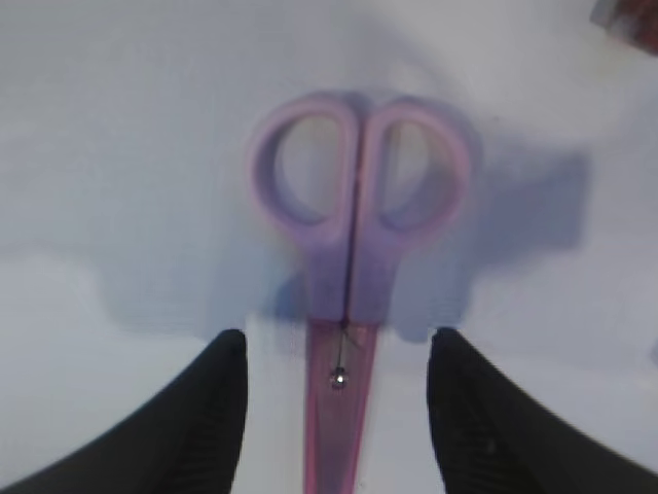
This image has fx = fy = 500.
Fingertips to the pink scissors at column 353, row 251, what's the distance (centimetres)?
3 centimetres
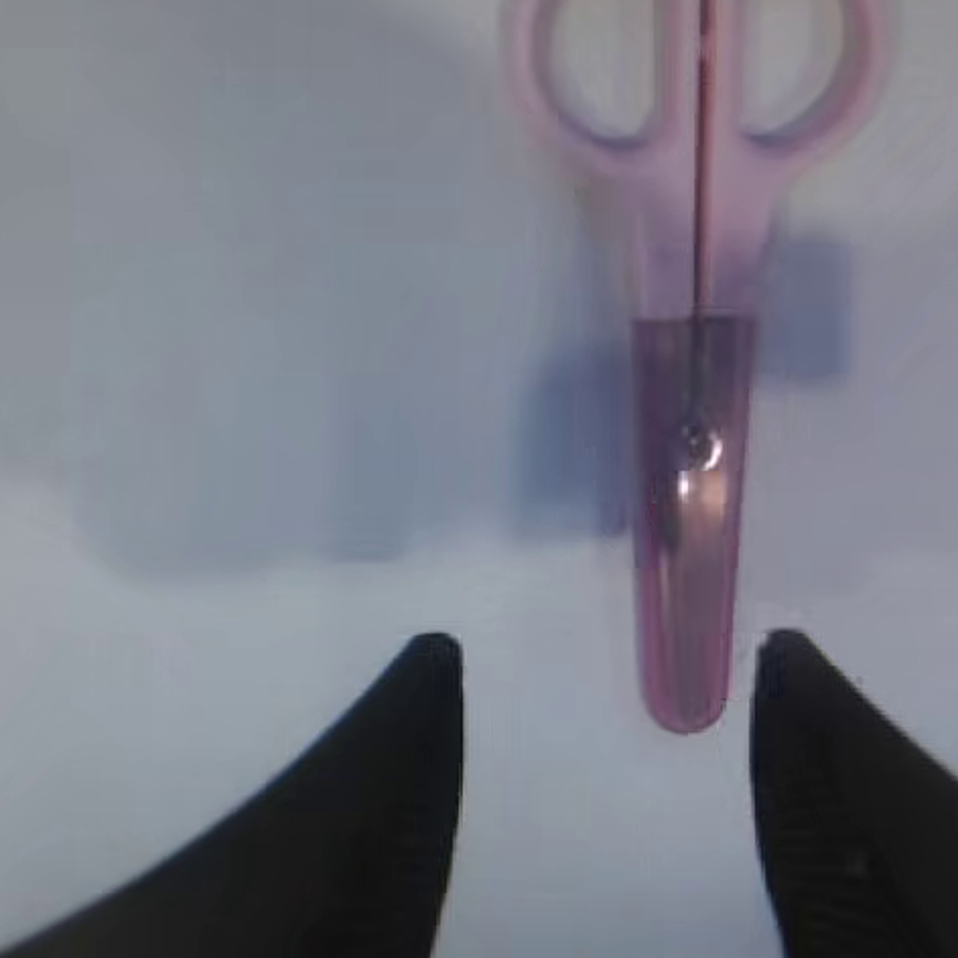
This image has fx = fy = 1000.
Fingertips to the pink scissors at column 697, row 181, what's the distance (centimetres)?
7 centimetres
